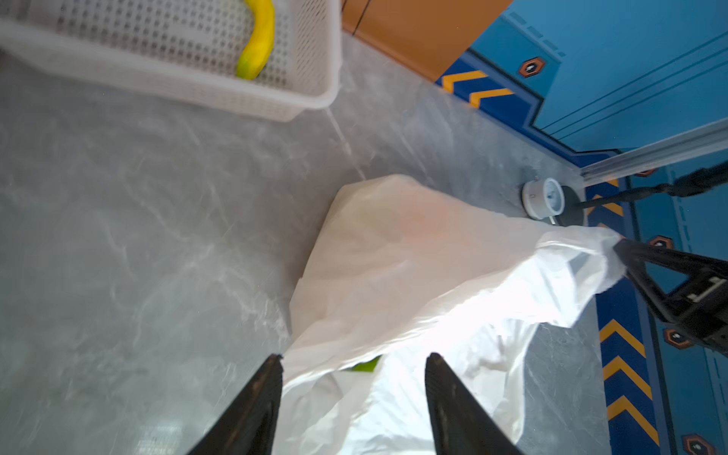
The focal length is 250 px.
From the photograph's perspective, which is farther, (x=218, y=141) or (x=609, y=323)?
(x=609, y=323)

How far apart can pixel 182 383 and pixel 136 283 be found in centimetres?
11.4

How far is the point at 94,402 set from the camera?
0.249 metres

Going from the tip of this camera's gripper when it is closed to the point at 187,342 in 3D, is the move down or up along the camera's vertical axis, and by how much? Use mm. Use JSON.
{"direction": "down", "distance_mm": 75}

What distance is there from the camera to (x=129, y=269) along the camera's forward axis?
27.9cm

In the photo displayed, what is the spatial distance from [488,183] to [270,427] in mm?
592

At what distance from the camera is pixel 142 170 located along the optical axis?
300 millimetres

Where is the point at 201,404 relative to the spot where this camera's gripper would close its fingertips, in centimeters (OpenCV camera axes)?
(-16.9, 13.7, 18.9)

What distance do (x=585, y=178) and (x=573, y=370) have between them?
52.7cm

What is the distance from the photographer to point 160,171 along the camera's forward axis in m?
0.307

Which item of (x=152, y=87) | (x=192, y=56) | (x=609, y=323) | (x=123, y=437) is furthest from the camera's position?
(x=609, y=323)

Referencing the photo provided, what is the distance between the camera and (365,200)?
334mm

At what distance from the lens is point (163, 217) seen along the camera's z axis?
30.0 cm

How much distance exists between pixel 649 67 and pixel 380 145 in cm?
52.9

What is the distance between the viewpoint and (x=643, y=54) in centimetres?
46.0

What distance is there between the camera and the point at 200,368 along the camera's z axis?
288 millimetres

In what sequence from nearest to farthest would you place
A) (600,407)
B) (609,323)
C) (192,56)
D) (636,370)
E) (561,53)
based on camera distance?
(192,56) → (561,53) → (600,407) → (636,370) → (609,323)

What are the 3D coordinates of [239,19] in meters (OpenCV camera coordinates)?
(-0.170, -0.280, 0.375)

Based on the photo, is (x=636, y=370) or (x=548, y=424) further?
(x=636, y=370)

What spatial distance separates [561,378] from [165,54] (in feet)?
2.864

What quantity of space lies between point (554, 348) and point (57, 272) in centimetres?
80.9

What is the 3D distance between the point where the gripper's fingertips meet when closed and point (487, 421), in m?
0.045

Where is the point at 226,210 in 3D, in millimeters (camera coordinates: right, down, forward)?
(-165, -15, 330)

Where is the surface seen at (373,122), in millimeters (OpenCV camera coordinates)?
(33, -168, 456)

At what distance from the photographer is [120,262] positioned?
276 millimetres

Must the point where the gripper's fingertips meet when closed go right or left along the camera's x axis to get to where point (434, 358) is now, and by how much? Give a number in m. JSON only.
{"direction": "right", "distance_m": 0.029}

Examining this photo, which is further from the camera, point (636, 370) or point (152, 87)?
point (636, 370)
